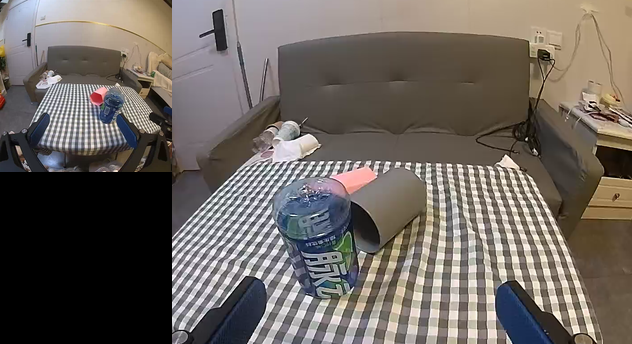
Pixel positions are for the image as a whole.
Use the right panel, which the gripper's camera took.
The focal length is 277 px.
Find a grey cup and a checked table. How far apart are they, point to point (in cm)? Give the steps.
Grey cup: pixel (389, 208), depth ≈ 30.3 cm
Checked table: pixel (449, 280), depth ≈ 28.0 cm
Gap across the image ≈ 10.1 cm
Depth gap = 30.3 − 28.0 = 2.3 cm
Total distance = √(gap across the image² + depth gap²) = √(10.1² + 2.3²) = 10.4 cm
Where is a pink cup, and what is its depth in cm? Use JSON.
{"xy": [354, 175], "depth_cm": 37.3}
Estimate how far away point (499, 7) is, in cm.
92.2
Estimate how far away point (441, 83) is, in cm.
107.3
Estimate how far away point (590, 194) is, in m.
0.681
